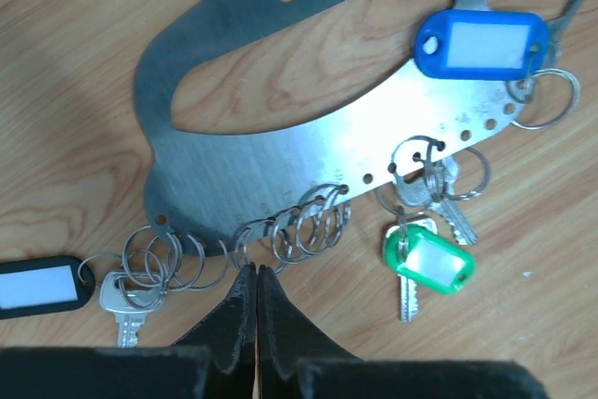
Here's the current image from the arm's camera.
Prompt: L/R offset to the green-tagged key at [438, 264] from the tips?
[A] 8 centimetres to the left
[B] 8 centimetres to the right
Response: B

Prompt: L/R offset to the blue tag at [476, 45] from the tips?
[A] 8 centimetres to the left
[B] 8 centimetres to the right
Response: B

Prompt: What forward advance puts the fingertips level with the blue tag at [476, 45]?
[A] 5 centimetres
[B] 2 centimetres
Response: A

